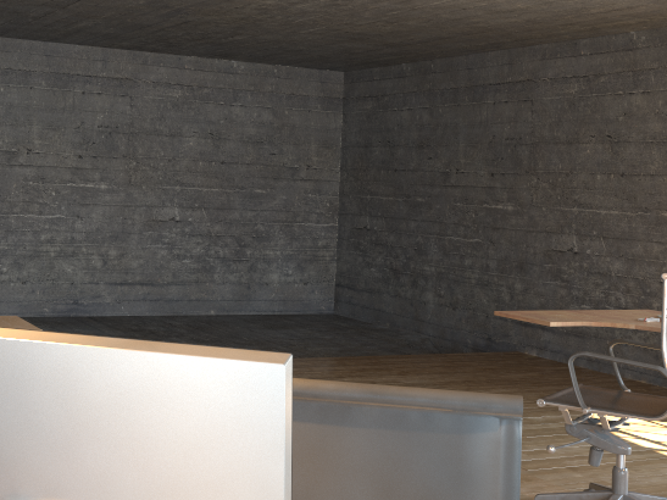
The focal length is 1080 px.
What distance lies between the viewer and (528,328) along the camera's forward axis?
9.01 m

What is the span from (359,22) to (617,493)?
451 cm

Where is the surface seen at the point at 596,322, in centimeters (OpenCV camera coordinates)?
(115, 31, 489)

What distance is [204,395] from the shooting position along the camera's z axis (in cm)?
95

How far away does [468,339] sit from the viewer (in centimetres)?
969

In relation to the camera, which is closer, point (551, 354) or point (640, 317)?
point (640, 317)

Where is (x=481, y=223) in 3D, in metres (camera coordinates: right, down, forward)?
(1.28, -0.24, 9.53)

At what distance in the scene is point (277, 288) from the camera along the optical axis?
1134 cm

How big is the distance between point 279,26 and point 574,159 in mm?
2521

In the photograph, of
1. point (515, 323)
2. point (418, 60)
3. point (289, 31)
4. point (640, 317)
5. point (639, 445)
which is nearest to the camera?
point (640, 317)

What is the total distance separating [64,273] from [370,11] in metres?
4.34

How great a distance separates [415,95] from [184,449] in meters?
9.62

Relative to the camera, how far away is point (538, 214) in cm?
889

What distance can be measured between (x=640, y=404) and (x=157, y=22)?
5286mm

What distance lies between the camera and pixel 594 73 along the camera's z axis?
8321 millimetres

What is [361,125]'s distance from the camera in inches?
442

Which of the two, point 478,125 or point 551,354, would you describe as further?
point 478,125

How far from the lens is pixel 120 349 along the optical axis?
3.13 feet

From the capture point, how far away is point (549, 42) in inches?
342

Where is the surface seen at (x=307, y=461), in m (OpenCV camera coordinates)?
(-0.04, 0.28, 1.48)

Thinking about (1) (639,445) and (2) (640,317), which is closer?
(2) (640,317)

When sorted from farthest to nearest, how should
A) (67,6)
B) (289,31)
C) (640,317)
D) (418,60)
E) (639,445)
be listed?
(418,60), (289,31), (67,6), (639,445), (640,317)

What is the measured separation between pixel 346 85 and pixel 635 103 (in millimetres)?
4140
